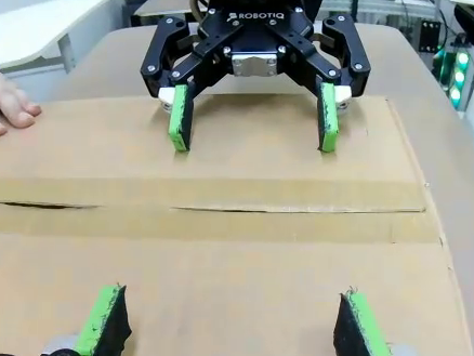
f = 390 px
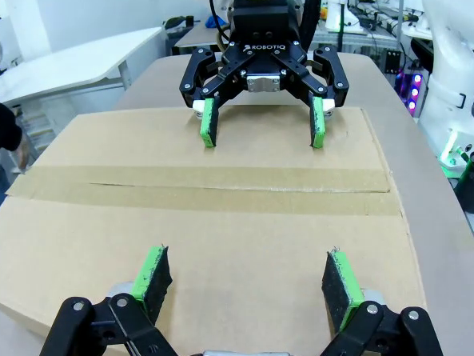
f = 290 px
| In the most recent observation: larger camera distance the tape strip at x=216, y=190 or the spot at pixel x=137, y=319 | the tape strip at x=216, y=190 |
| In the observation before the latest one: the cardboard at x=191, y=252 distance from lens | 200 mm |
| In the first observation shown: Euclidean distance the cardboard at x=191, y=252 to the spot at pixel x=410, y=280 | 114 mm |
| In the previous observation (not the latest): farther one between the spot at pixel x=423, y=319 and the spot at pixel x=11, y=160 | the spot at pixel x=11, y=160 |
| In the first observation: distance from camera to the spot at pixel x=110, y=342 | 119 mm |
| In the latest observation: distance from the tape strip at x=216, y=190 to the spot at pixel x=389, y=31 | 1779 mm |
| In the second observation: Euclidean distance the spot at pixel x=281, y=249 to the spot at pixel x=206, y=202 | 67 mm |
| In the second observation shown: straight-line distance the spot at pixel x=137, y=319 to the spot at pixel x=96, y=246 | 112 mm |
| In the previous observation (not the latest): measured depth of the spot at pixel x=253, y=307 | 173 mm |
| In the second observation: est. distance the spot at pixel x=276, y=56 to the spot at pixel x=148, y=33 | 1078 mm |
